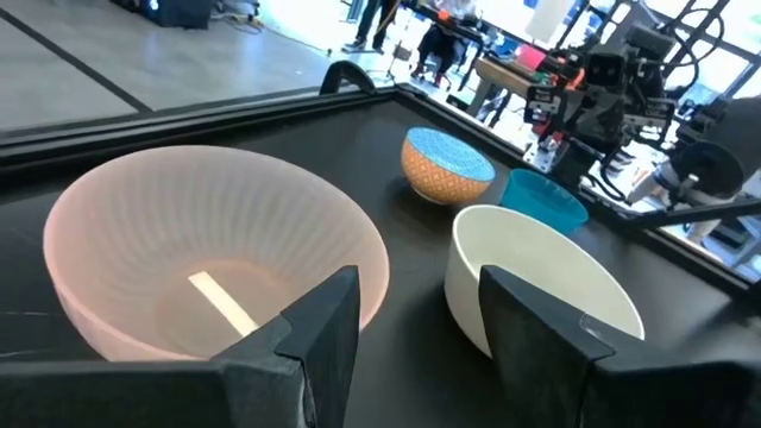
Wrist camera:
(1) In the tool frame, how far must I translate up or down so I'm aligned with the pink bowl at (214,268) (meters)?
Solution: The gripper should go 0.070 meters down.
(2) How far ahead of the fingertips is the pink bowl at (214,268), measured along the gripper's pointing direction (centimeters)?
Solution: Approximately 14.5 centimeters.
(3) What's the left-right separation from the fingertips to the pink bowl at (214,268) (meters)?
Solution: From here, 0.130 meters to the left.
